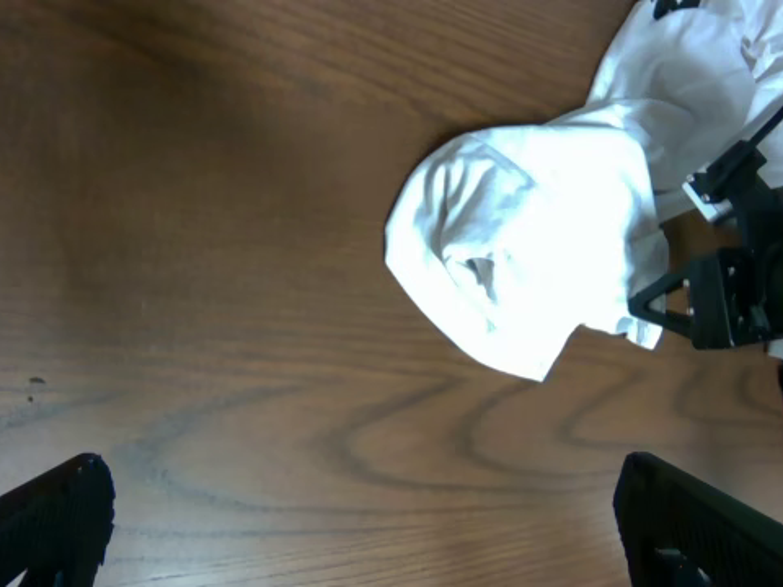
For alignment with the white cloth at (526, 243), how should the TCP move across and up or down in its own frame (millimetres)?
You'd move 115mm right and 54mm down.

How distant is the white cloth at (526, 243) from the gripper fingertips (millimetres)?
Around 294mm to the white cloth at (526, 243).

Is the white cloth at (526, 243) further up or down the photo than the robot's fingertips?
The white cloth at (526, 243) is further up in the photo.

